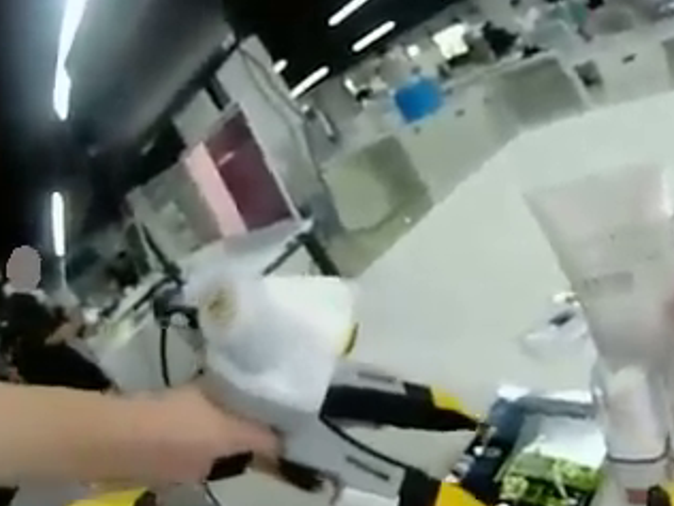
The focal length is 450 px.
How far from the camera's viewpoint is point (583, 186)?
0.159 meters

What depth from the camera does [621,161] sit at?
62.5 centimetres

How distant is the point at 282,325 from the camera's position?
0.656 ft

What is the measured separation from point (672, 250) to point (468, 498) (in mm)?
171

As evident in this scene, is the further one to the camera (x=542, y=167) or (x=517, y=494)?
(x=542, y=167)

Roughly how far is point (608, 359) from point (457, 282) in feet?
1.326

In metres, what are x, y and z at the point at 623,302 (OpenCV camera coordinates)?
(0.121, 0.019, 0.163)

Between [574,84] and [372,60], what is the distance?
3.253 meters

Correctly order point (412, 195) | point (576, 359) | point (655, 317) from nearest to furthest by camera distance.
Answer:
1. point (655, 317)
2. point (576, 359)
3. point (412, 195)

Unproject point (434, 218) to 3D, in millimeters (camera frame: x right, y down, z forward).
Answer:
(193, -70, 893)

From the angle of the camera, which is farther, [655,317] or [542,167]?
[542,167]

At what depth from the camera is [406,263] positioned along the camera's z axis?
2.478 feet

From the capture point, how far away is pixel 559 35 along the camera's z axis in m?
3.171

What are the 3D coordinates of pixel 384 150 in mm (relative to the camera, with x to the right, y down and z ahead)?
(375, -837, 3611)

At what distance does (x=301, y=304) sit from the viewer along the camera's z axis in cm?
20.9

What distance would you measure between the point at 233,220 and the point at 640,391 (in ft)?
2.872

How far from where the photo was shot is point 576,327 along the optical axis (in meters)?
0.361

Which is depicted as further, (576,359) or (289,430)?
(576,359)

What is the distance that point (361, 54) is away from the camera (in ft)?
15.084

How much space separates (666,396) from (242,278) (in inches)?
7.18

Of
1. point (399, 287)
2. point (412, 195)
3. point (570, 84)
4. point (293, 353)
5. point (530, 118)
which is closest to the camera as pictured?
point (293, 353)

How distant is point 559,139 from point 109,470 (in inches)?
40.77

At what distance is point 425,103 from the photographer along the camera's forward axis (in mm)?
3091
